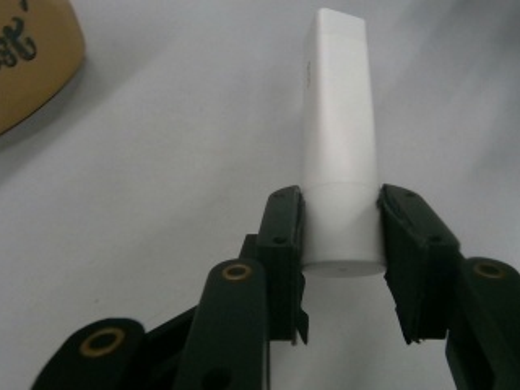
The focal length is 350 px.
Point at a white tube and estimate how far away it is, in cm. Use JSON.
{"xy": [343, 234], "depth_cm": 7.8}
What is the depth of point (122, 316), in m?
0.120
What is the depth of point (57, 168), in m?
0.134
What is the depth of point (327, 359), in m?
0.125
